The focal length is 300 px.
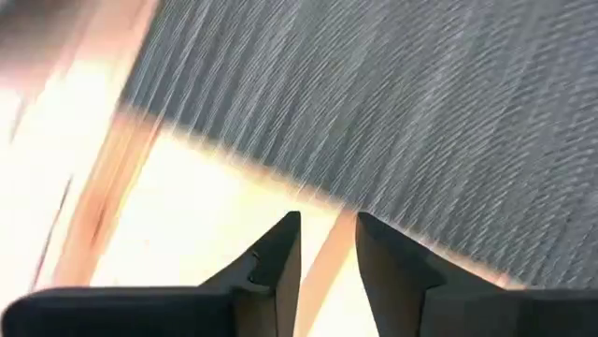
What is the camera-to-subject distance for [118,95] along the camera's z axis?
0.447 ft

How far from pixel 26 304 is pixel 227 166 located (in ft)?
0.36

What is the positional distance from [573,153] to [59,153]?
25.0 centimetres

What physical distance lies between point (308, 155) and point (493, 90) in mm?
95

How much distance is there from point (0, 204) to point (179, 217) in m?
0.08

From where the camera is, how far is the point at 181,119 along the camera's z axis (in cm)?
13.9

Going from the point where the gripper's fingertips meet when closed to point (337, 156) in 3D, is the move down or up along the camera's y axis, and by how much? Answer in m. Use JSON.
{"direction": "up", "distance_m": 0.026}

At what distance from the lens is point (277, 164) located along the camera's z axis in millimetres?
144

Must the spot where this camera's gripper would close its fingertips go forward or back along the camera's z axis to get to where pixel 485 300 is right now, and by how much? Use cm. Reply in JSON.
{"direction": "back", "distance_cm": 6.7}

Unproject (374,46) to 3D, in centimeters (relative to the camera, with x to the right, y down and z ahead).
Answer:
(3.4, -5.8, 14.0)

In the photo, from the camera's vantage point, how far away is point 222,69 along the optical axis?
0.14 metres

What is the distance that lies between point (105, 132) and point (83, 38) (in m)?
0.04

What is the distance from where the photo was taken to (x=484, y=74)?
0.14 meters

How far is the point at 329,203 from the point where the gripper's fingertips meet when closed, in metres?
0.04

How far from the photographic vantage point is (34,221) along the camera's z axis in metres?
0.14

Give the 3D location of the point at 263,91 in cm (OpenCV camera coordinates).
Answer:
(-1.7, -3.7, 14.0)

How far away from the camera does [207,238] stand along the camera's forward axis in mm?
147

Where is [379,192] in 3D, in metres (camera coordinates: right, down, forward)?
(0.038, 0.010, 0.149)

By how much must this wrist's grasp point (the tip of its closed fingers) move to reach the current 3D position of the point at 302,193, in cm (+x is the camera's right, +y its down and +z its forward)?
(-1.0, -0.9, 3.7)

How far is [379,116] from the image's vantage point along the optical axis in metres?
0.14

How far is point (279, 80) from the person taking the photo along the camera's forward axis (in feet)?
0.46
